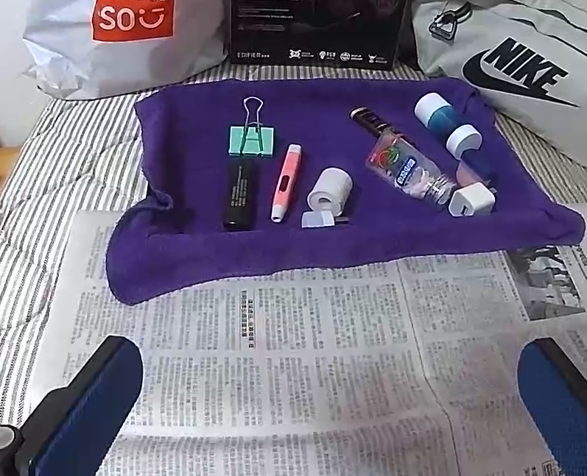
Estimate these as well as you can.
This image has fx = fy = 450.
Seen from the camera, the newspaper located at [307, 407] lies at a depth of 267 millimeters.
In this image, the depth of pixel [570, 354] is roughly 290 millimeters.
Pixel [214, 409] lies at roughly 264 millimeters from the camera.
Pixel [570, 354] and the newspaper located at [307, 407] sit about 203 millimeters from each other.
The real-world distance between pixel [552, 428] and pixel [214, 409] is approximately 219 millimeters.
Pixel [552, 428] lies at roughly 84 millimeters from the camera.
